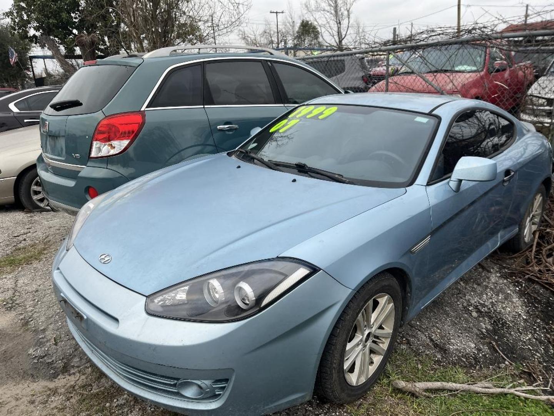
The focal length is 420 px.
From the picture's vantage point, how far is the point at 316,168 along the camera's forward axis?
264 centimetres

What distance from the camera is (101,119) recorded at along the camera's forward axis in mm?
3396

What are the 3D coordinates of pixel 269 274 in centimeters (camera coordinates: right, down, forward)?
(-3, 27, 173)

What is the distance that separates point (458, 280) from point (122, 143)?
292cm

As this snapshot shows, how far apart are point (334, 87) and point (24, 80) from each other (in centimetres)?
2892

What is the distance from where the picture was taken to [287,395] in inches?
70.2

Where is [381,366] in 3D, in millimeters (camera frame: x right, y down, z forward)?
(558, 848, 2250)

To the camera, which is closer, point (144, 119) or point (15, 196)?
point (144, 119)

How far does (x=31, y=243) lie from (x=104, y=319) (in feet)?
9.84

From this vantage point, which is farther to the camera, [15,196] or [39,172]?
[15,196]

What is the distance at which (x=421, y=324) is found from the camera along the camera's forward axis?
9.37 feet

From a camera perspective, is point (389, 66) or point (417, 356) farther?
point (389, 66)

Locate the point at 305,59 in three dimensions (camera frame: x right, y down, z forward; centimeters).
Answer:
(52, -275, 780)

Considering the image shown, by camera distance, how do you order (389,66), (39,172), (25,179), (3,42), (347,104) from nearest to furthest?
(347,104) < (39,172) < (25,179) < (389,66) < (3,42)

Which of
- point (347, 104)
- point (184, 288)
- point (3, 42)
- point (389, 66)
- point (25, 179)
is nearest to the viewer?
point (184, 288)

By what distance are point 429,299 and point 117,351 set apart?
1.81 metres

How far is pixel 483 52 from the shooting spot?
573 centimetres

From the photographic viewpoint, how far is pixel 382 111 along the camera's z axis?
293 centimetres

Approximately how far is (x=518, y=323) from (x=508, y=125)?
163 centimetres

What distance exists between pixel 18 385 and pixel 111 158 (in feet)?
5.72

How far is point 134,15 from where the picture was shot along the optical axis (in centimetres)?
819

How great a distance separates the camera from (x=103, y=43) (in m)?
17.8

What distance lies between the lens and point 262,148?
310cm
